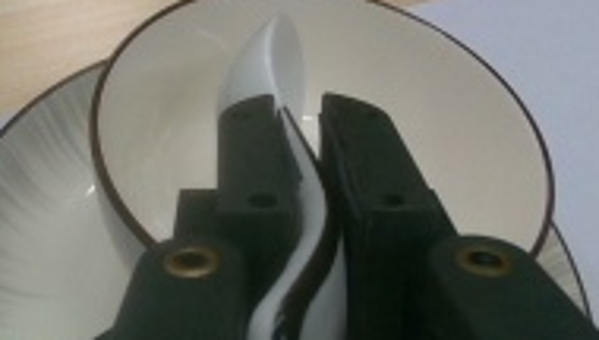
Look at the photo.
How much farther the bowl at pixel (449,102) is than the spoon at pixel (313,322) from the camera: 13 centimetres.
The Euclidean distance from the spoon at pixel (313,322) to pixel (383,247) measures 1 centimetre.
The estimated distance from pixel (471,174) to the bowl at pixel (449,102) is 2 centimetres.
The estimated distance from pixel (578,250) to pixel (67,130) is 19 centimetres.
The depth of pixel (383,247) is 8 centimetres.
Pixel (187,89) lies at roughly 20 centimetres from the camera.
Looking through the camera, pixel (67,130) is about 22 centimetres away.
